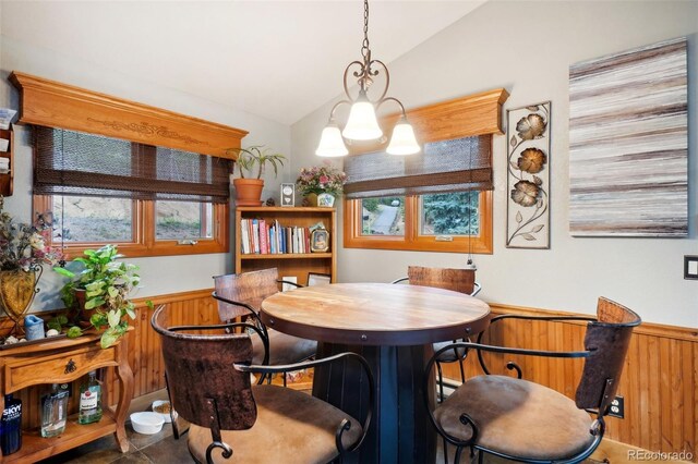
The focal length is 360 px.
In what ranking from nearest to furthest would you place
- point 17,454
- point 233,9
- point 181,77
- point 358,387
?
point 358,387
point 17,454
point 233,9
point 181,77

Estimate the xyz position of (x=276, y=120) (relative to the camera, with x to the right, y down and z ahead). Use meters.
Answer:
(-0.70, -1.08, 3.53)

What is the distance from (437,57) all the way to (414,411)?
246 centimetres

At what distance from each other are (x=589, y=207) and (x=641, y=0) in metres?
1.14

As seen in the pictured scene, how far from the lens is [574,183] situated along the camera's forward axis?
2166mm

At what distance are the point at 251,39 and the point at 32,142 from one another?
1.46 meters

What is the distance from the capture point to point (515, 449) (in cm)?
115

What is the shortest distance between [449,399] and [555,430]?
0.36 m

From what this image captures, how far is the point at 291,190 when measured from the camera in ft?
10.7

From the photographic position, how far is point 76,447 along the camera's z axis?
207cm

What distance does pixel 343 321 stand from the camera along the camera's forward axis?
1.36 m

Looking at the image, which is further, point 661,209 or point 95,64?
point 95,64

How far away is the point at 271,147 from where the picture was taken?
3.50m

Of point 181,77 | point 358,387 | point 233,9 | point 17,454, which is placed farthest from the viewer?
point 181,77

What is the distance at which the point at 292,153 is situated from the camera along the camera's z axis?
12.0 feet

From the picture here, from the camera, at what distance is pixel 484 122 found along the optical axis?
8.13 feet

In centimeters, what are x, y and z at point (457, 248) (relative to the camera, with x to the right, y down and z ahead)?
(79, 12, 267)

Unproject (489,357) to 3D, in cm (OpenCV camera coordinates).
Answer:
(97, 87, 253)

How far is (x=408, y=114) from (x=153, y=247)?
217cm

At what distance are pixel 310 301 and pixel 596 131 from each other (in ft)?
6.16

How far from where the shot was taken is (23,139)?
2092 mm

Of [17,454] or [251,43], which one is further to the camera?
[251,43]
